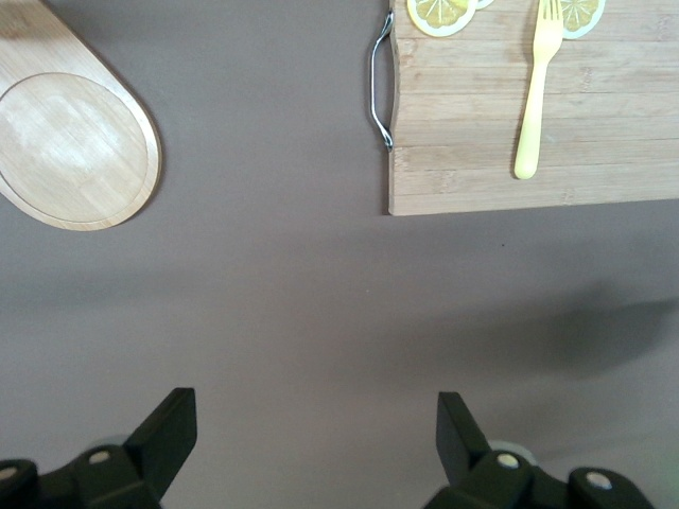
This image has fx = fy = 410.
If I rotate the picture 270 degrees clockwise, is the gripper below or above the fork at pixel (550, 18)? Below.
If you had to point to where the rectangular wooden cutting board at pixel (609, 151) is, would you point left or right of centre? Right.
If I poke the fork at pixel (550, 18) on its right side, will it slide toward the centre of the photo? Yes.
